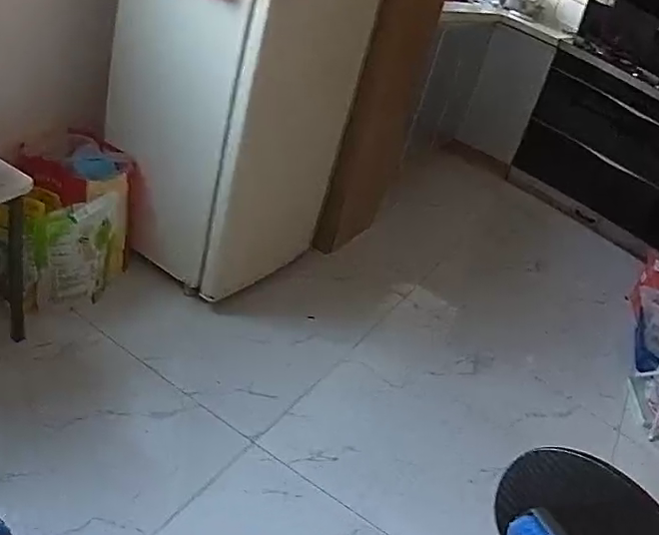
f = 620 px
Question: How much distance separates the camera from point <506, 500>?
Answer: roughly 46 cm

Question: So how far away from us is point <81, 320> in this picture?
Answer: roughly 144 cm

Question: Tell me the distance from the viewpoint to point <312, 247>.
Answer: roughly 200 cm

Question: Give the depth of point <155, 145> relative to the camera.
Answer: roughly 149 cm

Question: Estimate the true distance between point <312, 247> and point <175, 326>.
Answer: roughly 62 cm

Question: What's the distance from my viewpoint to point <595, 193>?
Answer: roughly 283 cm

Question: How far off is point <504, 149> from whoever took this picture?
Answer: roughly 302 cm

